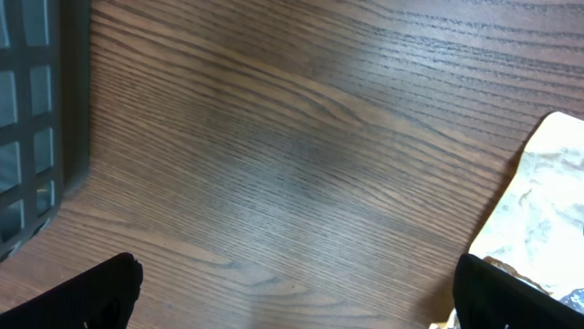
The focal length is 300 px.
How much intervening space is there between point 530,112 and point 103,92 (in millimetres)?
276

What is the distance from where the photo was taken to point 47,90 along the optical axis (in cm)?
17.5

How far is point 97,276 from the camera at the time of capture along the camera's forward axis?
0.246ft

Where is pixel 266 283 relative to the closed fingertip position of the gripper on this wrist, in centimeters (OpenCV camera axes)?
(-2.1, 6.6, 15.3)

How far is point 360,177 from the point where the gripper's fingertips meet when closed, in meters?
0.120

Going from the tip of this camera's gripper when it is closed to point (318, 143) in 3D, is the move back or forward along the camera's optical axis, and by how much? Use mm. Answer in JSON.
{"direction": "forward", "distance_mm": 103}

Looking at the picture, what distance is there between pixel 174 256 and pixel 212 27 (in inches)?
7.22

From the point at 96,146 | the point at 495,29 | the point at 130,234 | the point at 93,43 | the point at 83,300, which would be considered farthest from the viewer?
the point at 130,234

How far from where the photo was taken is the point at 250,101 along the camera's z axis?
194 mm

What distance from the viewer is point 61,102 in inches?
7.47

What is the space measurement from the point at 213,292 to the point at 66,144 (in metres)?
0.164

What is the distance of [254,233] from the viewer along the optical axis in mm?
231

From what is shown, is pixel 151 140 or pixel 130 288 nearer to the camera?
pixel 130 288

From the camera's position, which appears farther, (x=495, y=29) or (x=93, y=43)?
(x=93, y=43)

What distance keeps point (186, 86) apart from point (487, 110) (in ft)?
0.621

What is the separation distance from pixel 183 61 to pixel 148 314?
24.1cm

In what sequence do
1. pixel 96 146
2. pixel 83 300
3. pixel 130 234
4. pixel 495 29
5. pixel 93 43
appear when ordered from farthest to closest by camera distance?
1. pixel 130 234
2. pixel 96 146
3. pixel 93 43
4. pixel 495 29
5. pixel 83 300

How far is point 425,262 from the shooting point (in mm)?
220

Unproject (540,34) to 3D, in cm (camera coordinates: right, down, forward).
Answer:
(13.4, -7.1, 15.8)

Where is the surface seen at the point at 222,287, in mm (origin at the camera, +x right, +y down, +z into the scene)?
(-62, 106, 257)

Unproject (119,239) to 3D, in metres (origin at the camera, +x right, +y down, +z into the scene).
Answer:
(-0.149, 0.064, 0.253)

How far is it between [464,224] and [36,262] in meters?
0.372

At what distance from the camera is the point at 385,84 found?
17.9 centimetres

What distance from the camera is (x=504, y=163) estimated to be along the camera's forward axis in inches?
7.33

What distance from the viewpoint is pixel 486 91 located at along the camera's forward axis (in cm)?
17.3

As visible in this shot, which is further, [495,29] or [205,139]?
[205,139]

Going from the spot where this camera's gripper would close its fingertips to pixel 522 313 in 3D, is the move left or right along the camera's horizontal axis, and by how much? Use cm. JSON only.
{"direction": "right", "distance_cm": 5.1}
